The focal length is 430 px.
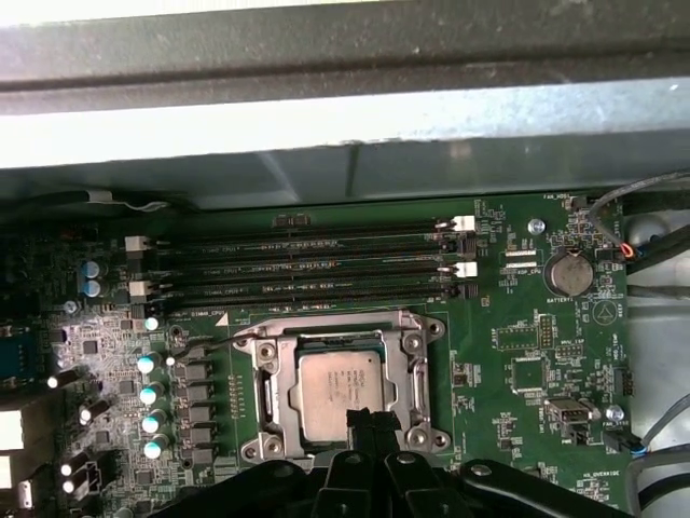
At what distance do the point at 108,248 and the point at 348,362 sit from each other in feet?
0.422

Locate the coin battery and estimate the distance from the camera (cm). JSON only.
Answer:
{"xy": [568, 275], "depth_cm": 20.2}

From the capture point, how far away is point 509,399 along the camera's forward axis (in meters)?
0.210

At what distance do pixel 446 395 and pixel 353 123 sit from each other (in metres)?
0.180

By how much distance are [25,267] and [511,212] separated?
0.239m

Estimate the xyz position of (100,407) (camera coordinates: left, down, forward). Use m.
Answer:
(0.118, 0.069, 0.204)

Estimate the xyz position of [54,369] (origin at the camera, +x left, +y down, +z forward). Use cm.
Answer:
(14.3, 5.2, 20.8)

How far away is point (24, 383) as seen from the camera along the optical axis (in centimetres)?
20.5

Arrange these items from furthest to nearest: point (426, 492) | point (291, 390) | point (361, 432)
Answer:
point (291, 390), point (361, 432), point (426, 492)

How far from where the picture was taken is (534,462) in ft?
0.692

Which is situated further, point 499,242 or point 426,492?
point 499,242

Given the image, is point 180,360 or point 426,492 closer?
point 426,492

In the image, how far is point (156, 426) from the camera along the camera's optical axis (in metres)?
0.200

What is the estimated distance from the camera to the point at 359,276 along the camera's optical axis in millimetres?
205

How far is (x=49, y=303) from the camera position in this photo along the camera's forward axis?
0.207m

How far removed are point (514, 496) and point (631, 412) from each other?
0.173 meters

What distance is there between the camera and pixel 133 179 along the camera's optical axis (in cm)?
15.1

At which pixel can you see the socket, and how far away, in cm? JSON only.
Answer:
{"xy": [342, 382], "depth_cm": 20.1}

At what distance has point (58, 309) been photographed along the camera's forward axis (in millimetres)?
207
